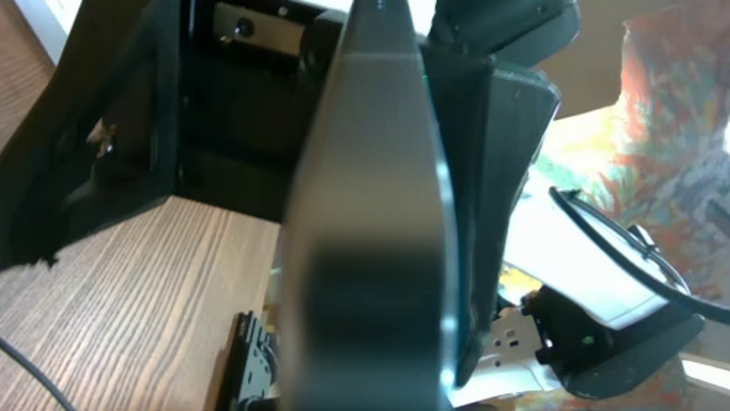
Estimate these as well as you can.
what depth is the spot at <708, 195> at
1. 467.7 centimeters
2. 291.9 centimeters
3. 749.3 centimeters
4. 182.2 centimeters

2

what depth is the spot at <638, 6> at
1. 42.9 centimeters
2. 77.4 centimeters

2

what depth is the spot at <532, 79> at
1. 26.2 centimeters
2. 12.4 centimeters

2

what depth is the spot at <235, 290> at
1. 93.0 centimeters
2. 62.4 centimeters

2

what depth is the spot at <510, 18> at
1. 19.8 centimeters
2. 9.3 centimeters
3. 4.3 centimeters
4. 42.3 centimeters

1

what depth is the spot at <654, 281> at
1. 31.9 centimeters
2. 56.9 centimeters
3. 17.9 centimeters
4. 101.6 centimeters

1

